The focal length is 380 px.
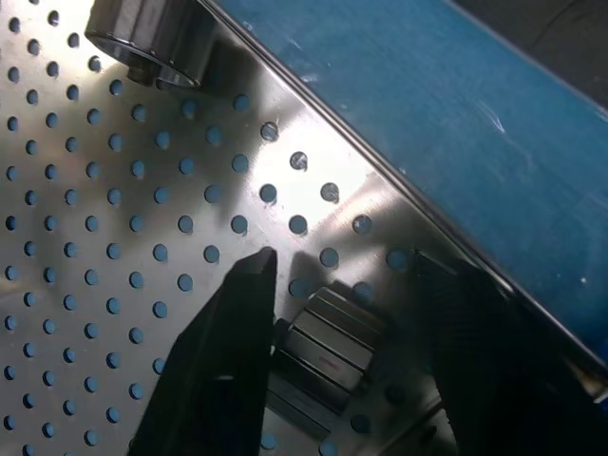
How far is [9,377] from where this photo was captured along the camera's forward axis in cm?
15.9

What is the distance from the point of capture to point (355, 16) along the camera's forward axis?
121mm

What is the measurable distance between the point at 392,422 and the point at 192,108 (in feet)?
0.41

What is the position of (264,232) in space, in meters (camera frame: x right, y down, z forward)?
(-0.014, 0.001, 0.128)

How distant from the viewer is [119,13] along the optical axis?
0.351ft

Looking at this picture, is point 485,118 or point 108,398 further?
point 108,398

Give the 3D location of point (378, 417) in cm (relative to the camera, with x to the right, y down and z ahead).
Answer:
(2.2, 5.7, 11.3)

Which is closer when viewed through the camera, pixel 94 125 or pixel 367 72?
pixel 367 72

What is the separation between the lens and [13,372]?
6.26 inches

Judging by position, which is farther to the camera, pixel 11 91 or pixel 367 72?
pixel 11 91

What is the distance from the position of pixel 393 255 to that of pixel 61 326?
135 mm

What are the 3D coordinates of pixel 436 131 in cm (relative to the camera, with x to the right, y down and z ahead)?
(4.0, -3.0, 11.4)

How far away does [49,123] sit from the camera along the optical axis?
0.507 ft

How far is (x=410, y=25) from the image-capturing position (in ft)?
0.38

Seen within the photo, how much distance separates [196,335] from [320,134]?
7.6 centimetres

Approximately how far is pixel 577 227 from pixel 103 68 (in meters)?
0.17

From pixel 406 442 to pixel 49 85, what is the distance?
0.618 ft

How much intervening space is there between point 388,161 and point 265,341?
6.8 centimetres

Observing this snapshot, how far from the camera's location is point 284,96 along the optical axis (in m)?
0.12

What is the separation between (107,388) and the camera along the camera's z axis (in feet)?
0.48

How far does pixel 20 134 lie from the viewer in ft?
0.51

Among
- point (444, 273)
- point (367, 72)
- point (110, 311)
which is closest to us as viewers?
point (444, 273)

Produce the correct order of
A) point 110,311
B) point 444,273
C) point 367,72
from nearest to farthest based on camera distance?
point 444,273 → point 367,72 → point 110,311
